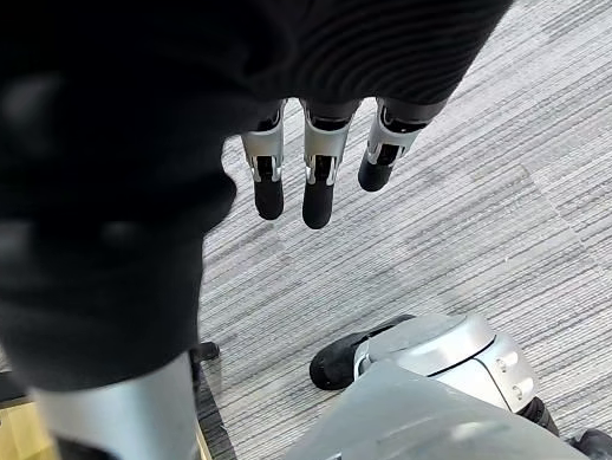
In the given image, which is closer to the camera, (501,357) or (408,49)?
(408,49)

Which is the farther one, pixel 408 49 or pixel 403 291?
pixel 403 291

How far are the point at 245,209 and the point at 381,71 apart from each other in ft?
1.782

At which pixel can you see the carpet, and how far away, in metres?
(553, 174), 0.509 metres

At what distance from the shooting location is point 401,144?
0.142 m

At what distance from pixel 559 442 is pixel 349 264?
0.435 meters

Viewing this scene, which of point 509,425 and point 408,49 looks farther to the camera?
point 509,425

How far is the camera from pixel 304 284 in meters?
0.558

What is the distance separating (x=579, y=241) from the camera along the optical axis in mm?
488

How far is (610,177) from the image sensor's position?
493mm

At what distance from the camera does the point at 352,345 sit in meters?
0.503

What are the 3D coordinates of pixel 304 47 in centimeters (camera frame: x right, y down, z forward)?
(0.0, -3.2, 6.2)

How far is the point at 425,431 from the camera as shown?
12.0 centimetres

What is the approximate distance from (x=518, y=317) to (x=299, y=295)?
0.304 m

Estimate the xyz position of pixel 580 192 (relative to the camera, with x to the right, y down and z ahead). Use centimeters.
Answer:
(37.5, -5.2, 49.8)

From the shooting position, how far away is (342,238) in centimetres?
55.8

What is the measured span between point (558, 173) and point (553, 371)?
26.8cm

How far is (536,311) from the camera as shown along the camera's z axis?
19.06 inches
